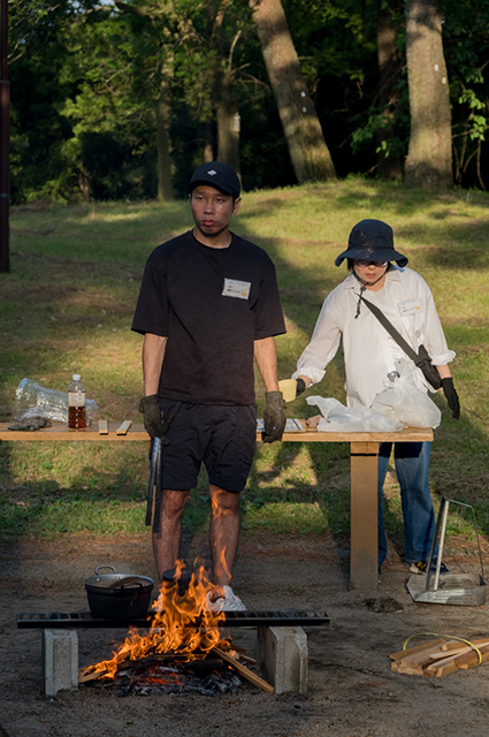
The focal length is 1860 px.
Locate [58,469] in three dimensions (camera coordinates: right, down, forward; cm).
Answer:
(-163, 88, 1629)

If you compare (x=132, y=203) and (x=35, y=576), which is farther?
(x=132, y=203)

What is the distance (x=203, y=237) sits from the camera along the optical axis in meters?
9.31

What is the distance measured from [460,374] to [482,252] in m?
10.7

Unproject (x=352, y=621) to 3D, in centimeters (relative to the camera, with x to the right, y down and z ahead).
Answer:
(59, 138, 1017)

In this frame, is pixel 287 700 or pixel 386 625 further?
pixel 386 625

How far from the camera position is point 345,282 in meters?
11.2

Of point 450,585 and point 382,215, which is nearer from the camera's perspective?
point 450,585

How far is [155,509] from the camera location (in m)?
9.27

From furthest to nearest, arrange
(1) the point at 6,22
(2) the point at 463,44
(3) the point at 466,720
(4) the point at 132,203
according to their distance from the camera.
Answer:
(4) the point at 132,203, (2) the point at 463,44, (1) the point at 6,22, (3) the point at 466,720

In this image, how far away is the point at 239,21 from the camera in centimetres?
5058

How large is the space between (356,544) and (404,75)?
136ft

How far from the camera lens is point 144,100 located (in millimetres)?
61044

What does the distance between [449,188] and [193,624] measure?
3188 cm

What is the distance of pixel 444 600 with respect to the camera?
10.5 metres

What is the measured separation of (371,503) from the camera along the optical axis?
11.1m

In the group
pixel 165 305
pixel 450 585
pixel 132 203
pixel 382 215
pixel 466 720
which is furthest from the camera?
pixel 132 203

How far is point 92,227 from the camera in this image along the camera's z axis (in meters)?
40.3

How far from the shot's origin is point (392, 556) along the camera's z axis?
12574 millimetres

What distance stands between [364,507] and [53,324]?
568 inches

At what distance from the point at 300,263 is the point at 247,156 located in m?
42.7

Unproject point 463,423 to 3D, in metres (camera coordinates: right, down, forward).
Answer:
(2.15, 0.54, 18.30)

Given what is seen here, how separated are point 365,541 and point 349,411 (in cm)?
81
